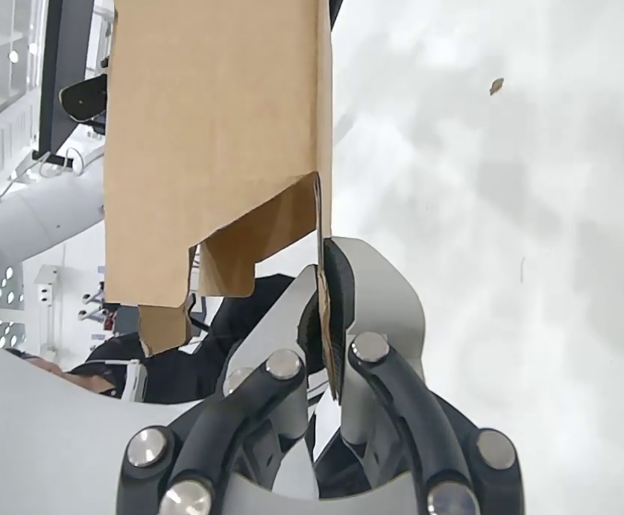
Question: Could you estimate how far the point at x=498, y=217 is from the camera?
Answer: 10.7 inches.

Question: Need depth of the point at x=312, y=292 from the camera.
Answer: Around 4.1 inches.

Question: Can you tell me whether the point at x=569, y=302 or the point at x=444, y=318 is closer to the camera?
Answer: The point at x=569, y=302 sits closer.

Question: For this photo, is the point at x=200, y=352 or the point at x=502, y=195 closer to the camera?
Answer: It's the point at x=502, y=195.

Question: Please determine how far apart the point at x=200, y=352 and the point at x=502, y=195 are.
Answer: Around 38.0 inches.

